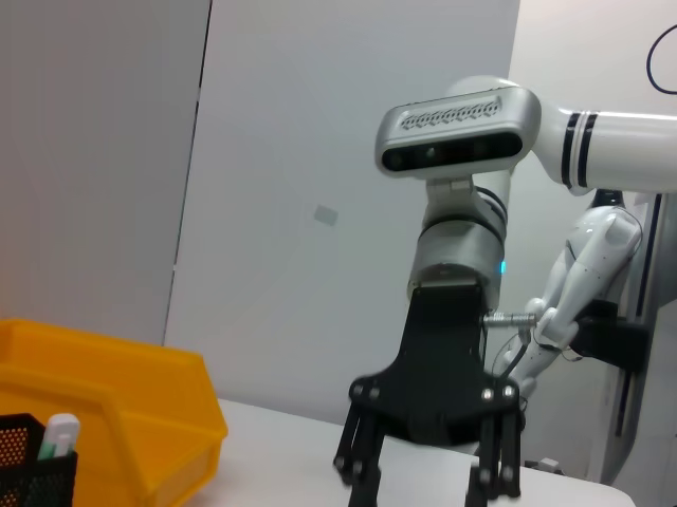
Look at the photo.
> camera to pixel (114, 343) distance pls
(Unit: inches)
Pixel (114, 343) sits about 21.9 inches away.
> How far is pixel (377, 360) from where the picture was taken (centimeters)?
Maybe 82.9 centimeters.
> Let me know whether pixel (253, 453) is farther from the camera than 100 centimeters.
No
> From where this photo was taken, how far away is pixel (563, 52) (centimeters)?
236.6 centimeters.
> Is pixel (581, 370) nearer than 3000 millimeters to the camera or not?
Yes
